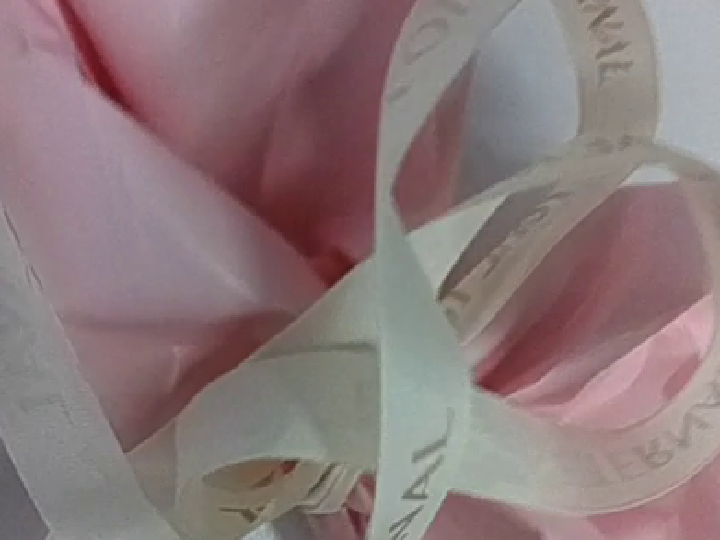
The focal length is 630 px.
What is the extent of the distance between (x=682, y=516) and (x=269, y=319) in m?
0.147

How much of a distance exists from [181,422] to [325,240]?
0.042m

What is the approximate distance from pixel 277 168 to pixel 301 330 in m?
0.035

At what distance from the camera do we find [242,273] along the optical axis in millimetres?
102

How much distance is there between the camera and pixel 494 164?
211 mm

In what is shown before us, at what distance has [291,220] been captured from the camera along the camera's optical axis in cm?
11.8

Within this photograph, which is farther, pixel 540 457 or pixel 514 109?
pixel 514 109

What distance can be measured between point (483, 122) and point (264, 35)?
12.3 cm

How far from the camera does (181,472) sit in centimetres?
9.8

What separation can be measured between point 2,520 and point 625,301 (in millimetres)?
168

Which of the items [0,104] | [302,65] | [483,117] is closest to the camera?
[0,104]

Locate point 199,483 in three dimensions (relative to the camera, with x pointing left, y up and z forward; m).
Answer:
(0.027, -0.036, 0.099)

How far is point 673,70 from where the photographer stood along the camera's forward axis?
0.850 ft

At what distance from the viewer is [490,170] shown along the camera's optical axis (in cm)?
21.0

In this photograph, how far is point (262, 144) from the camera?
11.6 cm

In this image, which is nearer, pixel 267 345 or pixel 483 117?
pixel 267 345

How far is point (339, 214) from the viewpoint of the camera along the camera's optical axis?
11.7cm

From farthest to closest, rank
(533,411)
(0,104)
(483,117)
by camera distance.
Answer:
(483,117), (533,411), (0,104)

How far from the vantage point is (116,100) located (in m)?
0.102

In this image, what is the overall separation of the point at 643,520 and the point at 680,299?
7.2 cm

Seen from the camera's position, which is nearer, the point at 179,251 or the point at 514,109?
the point at 179,251

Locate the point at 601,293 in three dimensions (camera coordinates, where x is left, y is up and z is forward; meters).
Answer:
(-0.057, -0.006, 0.140)

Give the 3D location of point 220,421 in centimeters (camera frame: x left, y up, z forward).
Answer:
(2.2, -2.3, 9.4)
